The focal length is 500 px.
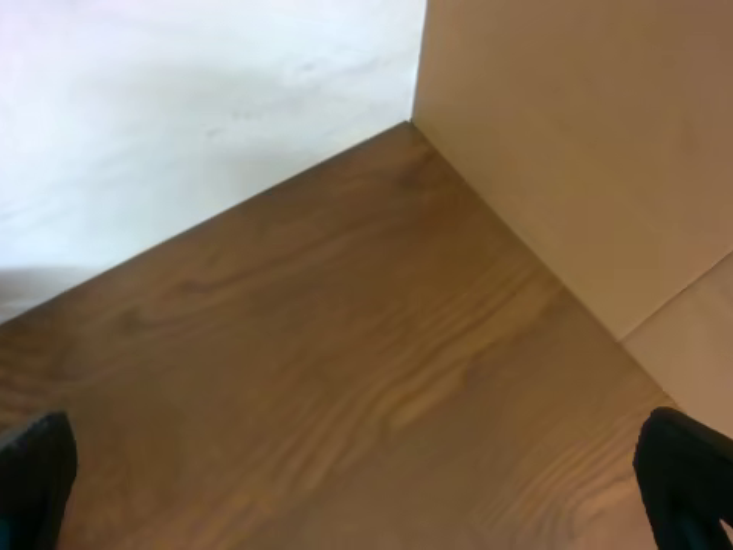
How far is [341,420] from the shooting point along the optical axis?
53.1 centimetres

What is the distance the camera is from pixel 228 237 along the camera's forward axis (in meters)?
0.64

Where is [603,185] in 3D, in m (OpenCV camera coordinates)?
(0.233, -0.088, 0.484)

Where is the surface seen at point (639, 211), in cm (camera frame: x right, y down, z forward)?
(25.7, -6.0, 46.4)

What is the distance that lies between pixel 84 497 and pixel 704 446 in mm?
571

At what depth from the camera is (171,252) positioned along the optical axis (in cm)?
62.7

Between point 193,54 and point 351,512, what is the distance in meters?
0.47

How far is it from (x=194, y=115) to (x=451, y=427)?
425 mm

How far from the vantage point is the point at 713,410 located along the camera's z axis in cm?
50.7

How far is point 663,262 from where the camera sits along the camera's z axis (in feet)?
1.54

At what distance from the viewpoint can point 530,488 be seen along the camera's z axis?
0.50 metres

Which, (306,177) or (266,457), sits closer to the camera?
(266,457)

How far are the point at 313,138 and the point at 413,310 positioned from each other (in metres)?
0.26

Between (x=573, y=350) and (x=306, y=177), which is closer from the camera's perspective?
(x=573, y=350)

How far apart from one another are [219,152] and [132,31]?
0.17m

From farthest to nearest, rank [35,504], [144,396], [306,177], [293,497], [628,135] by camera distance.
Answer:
1. [306,177]
2. [144,396]
3. [293,497]
4. [628,135]
5. [35,504]

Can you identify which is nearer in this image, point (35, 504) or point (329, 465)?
point (35, 504)

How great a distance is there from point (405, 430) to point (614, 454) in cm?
22.1

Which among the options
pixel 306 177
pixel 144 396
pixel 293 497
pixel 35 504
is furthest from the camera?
pixel 306 177

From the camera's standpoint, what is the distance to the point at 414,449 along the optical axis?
51.8 cm

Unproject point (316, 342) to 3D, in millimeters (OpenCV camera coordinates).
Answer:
(-57, 78, 571)

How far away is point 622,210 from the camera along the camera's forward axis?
48.1 centimetres

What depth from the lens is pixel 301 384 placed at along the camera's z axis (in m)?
0.55
